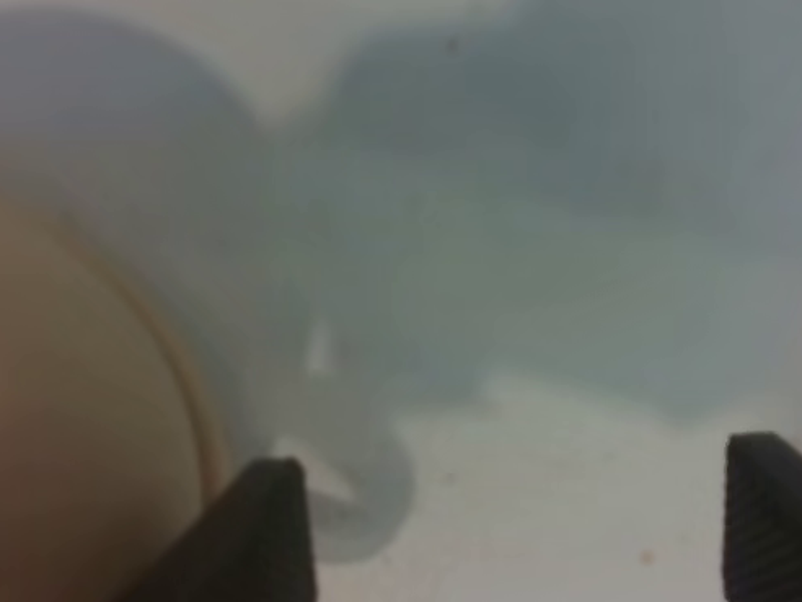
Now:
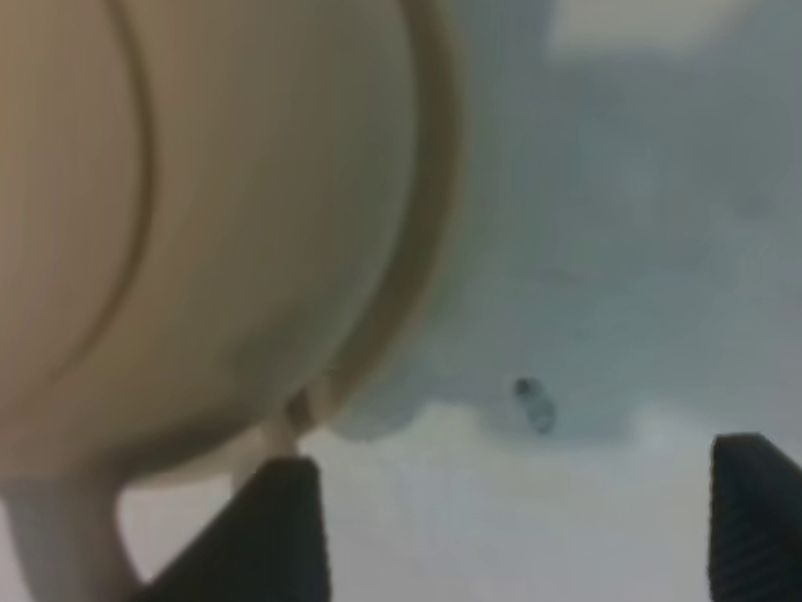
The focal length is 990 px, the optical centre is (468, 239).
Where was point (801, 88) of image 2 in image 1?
[505, 296]
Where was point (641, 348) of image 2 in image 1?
[443, 558]
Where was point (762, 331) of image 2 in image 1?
[542, 510]
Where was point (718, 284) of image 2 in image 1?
[491, 481]
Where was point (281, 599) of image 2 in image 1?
on the gripper
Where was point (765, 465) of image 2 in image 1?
on the gripper
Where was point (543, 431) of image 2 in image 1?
out of view
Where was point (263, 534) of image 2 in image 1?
on the gripper
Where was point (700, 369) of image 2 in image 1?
[500, 560]
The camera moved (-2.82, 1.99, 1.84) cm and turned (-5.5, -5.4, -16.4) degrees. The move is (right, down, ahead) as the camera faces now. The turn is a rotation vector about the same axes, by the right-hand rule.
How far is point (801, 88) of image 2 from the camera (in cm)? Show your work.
Same point in image 1: (505, 296)
Lens distortion: small
Without the rotation = (505, 296) rotated by (5.5, 5.4, 16.4) degrees = (594, 224)
Parallax in x = 594 − 801 = -207 px
Pixels from centre = 594 − 468 = 126 px
Depth = (focal length × move right − pixels from centre × move ahead) / parallax = (990 × (-2.82) − 126 × 1.84) / (-207) = (-2791.8 − 231.84) / (-207) = -3023.64 / (-207) = 14.6 cm
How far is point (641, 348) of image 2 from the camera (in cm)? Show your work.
Same point in image 1: (443, 558)
Lens distortion: small
Without the rotation = (443, 558) rotated by (5.5, 5.4, 16.4) degrees = (461, 450)
Parallax in x = 461 − 641 = -180 px
Pixels from centre = 461 − 468 = -7 px
Depth = (focal length × move right − pixels from centre × move ahead) / parallax = (990 × (-2.82) − (-7) × 1.84) / (-180) = (-2791.8 − (-12.88)) / (-180) = -2778.92 / (-180) = 15.4 cm
